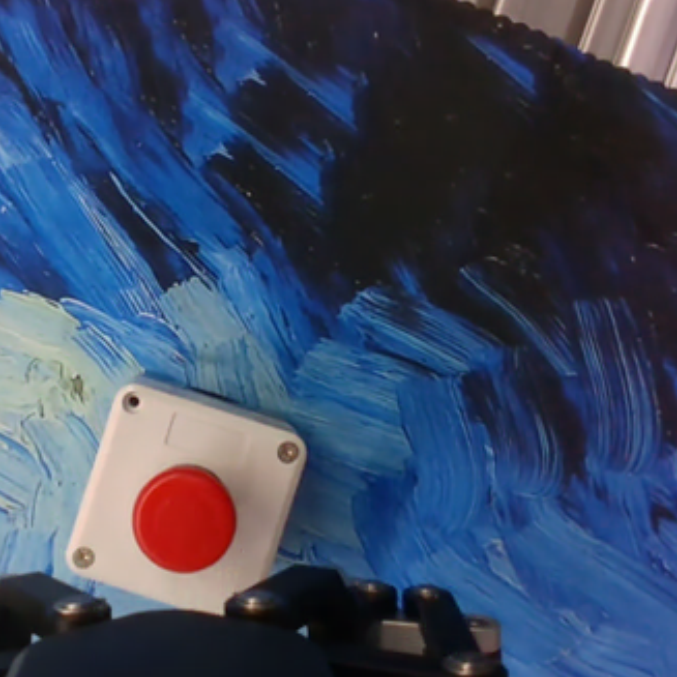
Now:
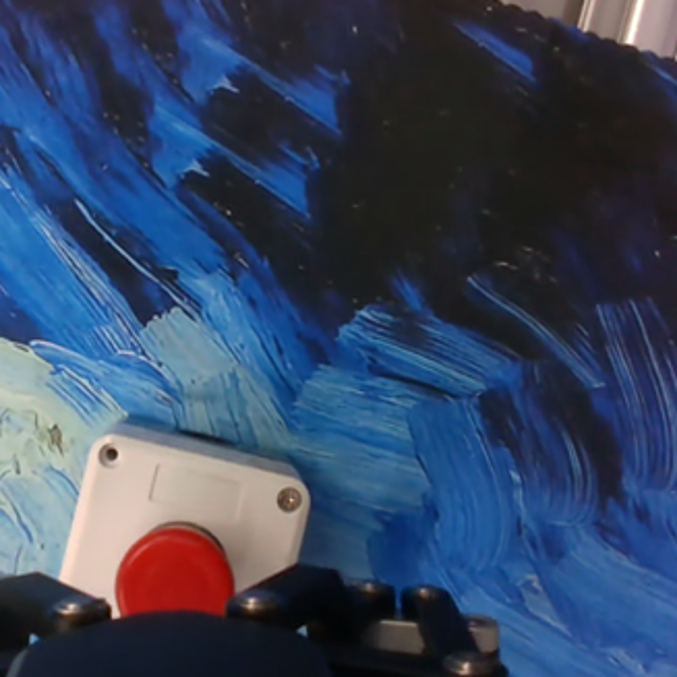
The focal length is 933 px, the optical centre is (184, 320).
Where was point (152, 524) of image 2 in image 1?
[166, 465]
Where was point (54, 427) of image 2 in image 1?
[77, 377]
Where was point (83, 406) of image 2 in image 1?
[105, 361]
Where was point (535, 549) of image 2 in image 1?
[502, 516]
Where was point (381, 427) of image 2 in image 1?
[372, 398]
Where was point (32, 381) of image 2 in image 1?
[59, 335]
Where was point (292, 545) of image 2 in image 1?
[289, 491]
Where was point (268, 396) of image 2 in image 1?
[272, 363]
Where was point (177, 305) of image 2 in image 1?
[195, 275]
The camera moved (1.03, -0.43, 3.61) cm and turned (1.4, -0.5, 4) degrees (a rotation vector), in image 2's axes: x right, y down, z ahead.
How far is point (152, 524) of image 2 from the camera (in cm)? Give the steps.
Match in image 1: (166, 465)
Lens distortion: small
Without the rotation = (166, 465) rotated by (-1.4, 0.5, -4) degrees = (185, 489)
Shift in y = 489 - 524 = -35 px
Pixels from centre = 489 - 320 = 169 px
Depth = (focal length * move down - pixels from centre * move ahead) / shift = (933 * (-0.43) - 169 * 3.61) / (-35) = (-401.19 - 610.09) / (-35) = -1011.28 / (-35) = 28.9 cm
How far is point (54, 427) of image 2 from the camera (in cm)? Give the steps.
Match in image 1: (77, 377)
Lens distortion: small
Without the rotation = (77, 377) rotated by (-1.4, 0.5, -4) degrees = (90, 407)
Shift in x = 90 - 54 = 36 px
Pixels from centre = 90 - 184 = -94 px
Depth = (focal length * move right - pixels from centre * move ahead) / shift = (933 * 1.03 - (-94) * 3.61) / 36 = (960.99 - (-339.34)) / 36 = 1300.33 / 36 = 36.1 cm
